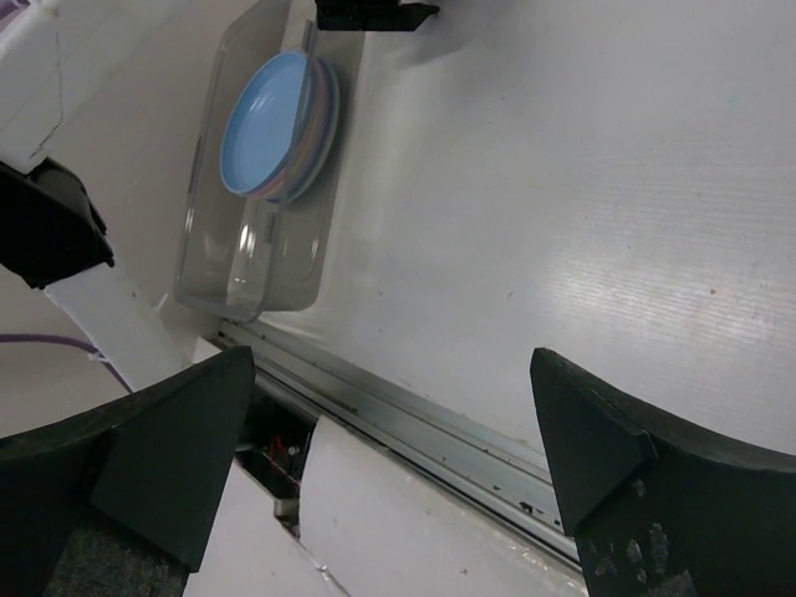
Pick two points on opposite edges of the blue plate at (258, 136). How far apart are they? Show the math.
Actual size ≈ 19.1 cm
Edge pixels: (241, 193), (283, 53)
Size in the image = √((283 - 241)² + (193 - 53)²) = 146 px
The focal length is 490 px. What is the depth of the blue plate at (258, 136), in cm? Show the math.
Distance from the camera = focal length · actual size / size in the image = 490 · 19.1 / 146 = 64.1 cm
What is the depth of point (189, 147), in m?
0.788
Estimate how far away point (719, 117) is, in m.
0.298
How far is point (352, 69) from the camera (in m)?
0.603
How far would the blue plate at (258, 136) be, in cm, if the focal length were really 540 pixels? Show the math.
Distance from the camera = focal length · actual size / size in the image = 540 · 19.1 / 146 = 70.6 cm
